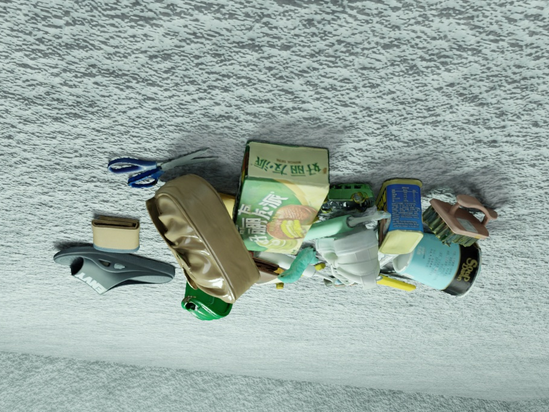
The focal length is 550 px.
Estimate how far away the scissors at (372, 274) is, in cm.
119.2
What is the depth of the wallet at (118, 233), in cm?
104.6
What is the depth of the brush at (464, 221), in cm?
83.5
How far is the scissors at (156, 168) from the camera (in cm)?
80.9
